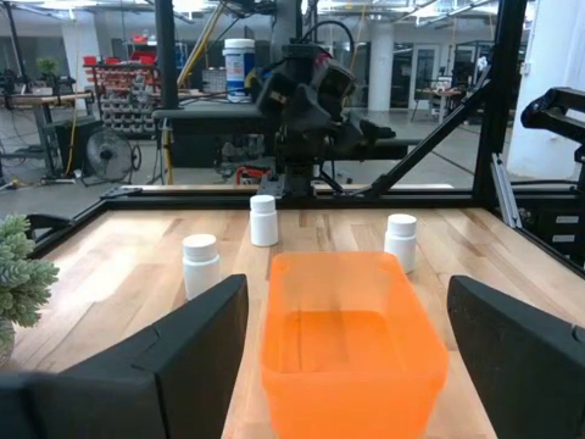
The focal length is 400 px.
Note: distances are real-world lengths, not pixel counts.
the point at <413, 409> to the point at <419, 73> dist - 4322mm
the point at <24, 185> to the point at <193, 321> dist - 4217mm
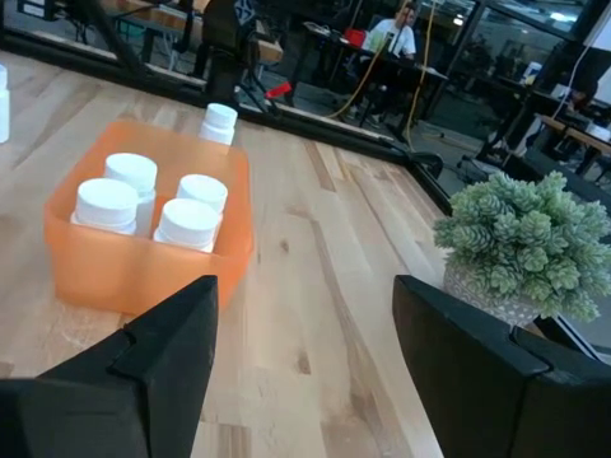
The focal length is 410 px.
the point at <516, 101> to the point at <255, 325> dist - 3930mm
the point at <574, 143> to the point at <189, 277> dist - 3646mm
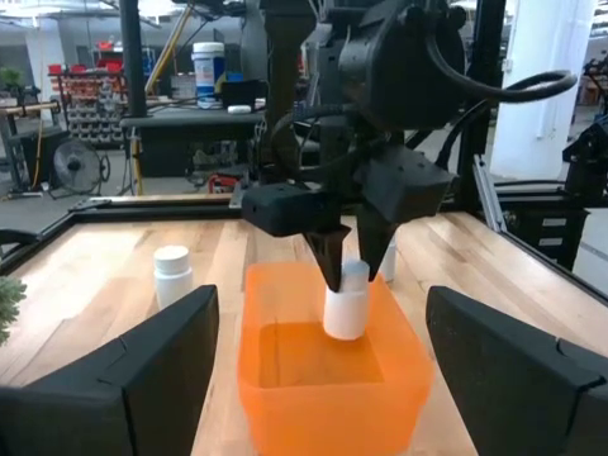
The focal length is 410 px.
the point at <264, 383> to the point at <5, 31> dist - 4763mm
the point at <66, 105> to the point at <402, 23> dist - 4176mm
